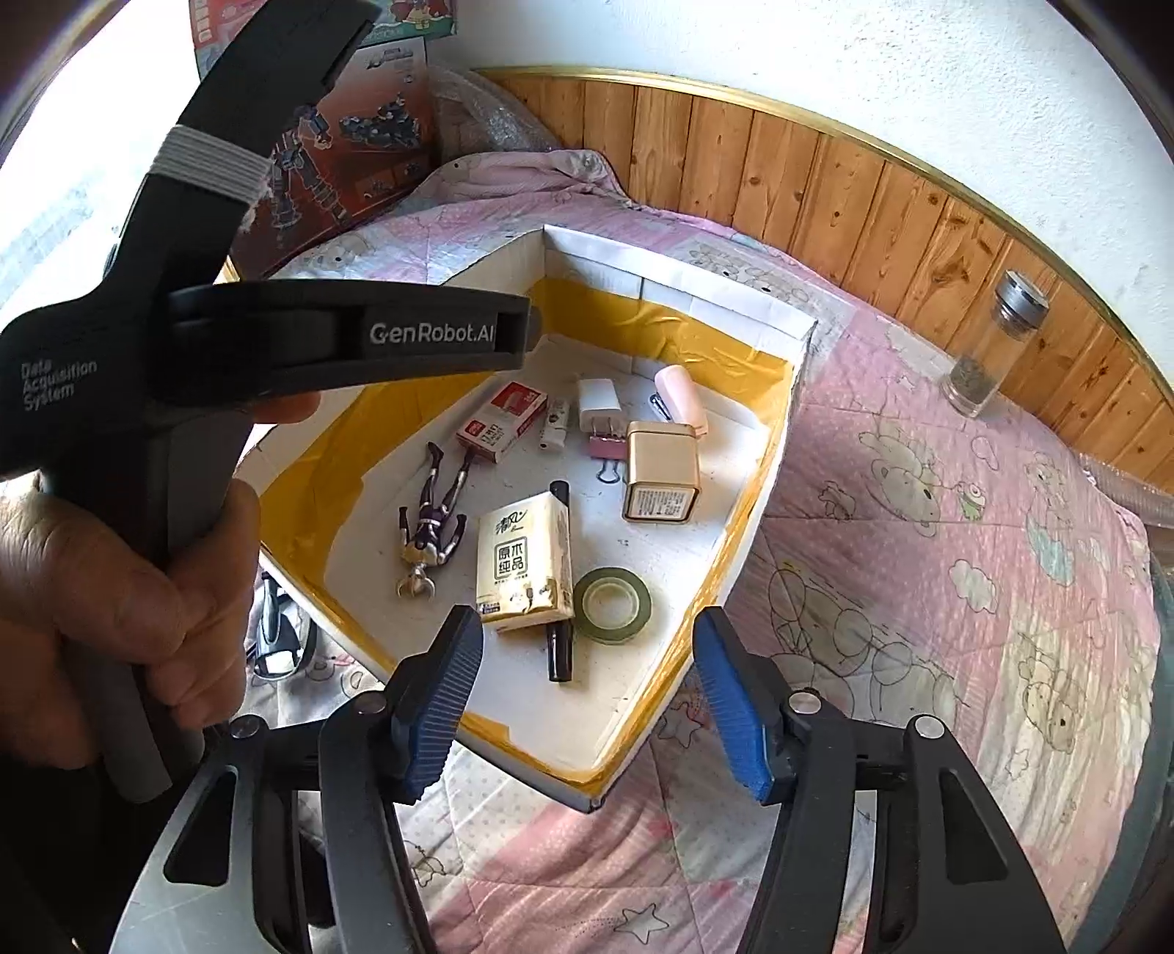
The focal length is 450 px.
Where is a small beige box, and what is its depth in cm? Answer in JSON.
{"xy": [662, 452], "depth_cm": 28.1}
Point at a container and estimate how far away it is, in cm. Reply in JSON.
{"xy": [968, 389], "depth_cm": 37.9}
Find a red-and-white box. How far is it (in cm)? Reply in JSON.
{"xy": [507, 415], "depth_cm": 33.6}
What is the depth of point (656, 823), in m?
0.20
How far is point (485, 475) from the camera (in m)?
0.32
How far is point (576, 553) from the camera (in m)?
0.29
